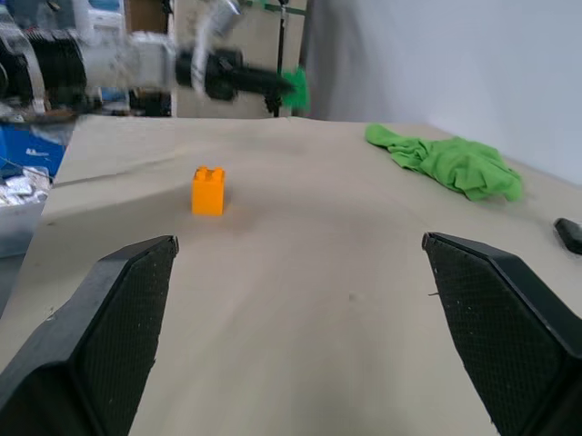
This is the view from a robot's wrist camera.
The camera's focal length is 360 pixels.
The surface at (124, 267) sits 7.4 cm from the camera.
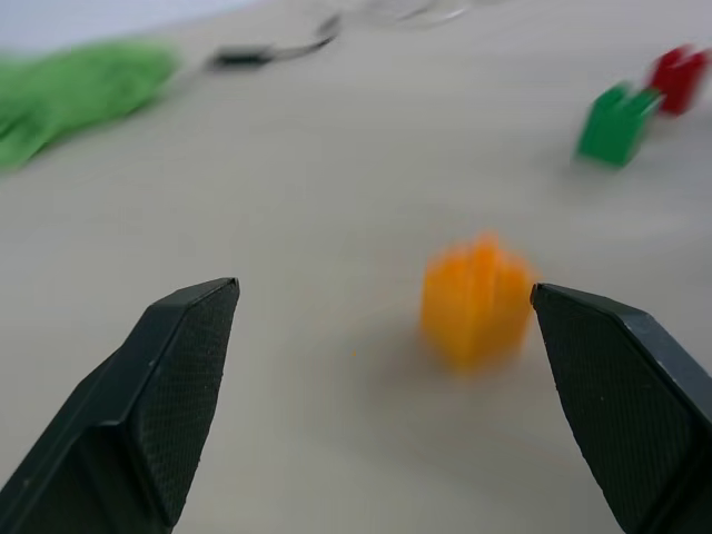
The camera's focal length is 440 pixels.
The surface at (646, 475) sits 6.4 cm from the camera.
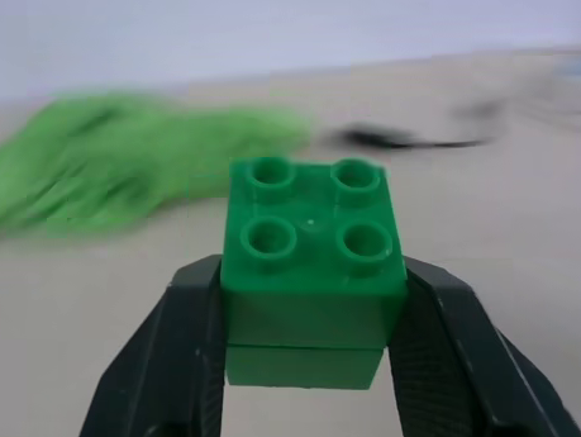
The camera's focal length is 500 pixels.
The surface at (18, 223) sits 31.7 cm from the camera.
